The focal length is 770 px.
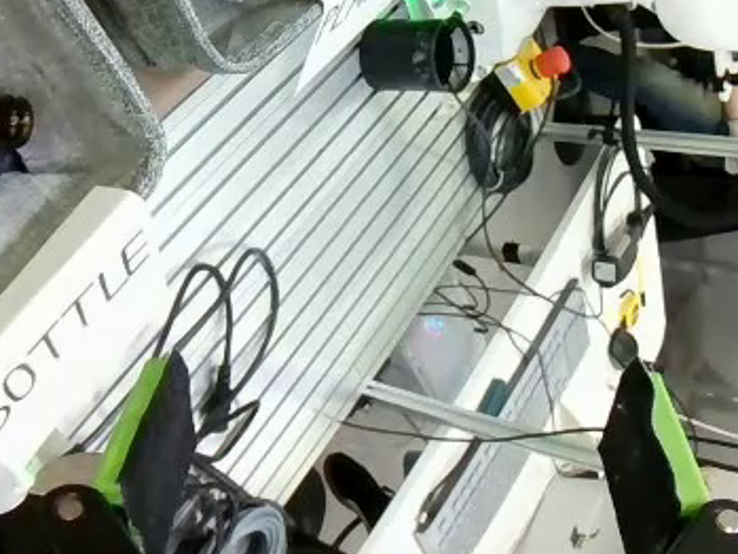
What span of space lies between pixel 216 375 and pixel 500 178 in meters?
0.516

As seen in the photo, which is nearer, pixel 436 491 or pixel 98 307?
pixel 98 307

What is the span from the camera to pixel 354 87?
813 mm

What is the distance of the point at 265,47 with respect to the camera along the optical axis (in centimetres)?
40.3

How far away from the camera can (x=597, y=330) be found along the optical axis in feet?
3.850

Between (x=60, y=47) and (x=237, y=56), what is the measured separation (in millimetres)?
107

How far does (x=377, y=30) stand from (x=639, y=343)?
0.843 m

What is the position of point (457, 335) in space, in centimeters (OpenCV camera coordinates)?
(13.0, 8.6, 111.9)

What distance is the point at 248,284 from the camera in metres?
0.742

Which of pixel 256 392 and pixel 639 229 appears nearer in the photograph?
pixel 256 392

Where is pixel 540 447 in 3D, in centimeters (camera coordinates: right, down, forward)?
(18.3, 18.4, 79.8)

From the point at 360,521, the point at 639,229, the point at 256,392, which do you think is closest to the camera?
the point at 256,392

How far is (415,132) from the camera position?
914mm

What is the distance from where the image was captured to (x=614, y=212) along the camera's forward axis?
115.5cm

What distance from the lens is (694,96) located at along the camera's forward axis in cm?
209.2

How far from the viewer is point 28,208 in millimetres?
364

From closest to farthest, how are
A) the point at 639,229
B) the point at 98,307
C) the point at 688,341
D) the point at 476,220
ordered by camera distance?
the point at 98,307
the point at 476,220
the point at 639,229
the point at 688,341

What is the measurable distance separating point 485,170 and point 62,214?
745mm

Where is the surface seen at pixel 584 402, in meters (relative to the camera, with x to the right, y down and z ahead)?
(0.344, 0.205, 1.187)

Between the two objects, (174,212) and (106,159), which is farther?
(174,212)

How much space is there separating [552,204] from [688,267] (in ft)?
7.139

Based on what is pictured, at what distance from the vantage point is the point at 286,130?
744 millimetres

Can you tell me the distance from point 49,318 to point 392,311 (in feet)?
2.157
